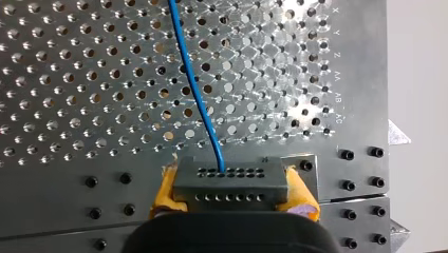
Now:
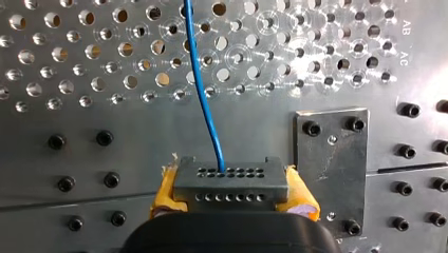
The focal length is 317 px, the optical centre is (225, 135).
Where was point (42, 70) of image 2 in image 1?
[85, 131]
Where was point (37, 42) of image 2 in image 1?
[83, 113]
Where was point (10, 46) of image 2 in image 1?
[65, 116]
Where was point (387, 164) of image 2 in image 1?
[334, 196]
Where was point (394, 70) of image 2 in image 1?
[332, 126]
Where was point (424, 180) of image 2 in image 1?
[365, 208]
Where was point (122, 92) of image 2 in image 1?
[139, 145]
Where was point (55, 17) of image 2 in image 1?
[96, 95]
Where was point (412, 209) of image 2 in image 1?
[359, 231]
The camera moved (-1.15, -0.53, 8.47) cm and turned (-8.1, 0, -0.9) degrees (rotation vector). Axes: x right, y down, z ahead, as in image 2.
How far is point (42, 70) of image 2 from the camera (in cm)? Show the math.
Match in image 1: (85, 131)
Lens distortion: small
Corrected for the turn = (85, 131) rotated by (8.1, 0, 0.9) degrees = (84, 84)
Disparity in x = 84 - 42 = 42 px
Pixels from centre = 84 - 225 = -141 px
Depth = (focal length * move right - pixels from centre * move ahead) / disparity = (317 * (-1.15) - (-141) * 8.47) / 42 = (-364.55 - (-1194.27)) / 42 = 829.72 / 42 = 19.8 cm
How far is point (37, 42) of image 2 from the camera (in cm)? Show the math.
Match in image 1: (83, 113)
Lens distortion: small
Corrected for the turn = (83, 113) rotated by (8.1, 0, 0.9) degrees = (81, 65)
Disparity in x = 81 - 37 = 44 px
Pixels from centre = 81 - 225 = -144 px
Depth = (focal length * move right - pixels from centre * move ahead) / disparity = (317 * (-1.15) - (-144) * 8.47) / 44 = (-364.55 - (-1219.68)) / 44 = 855.13 / 44 = 19.4 cm
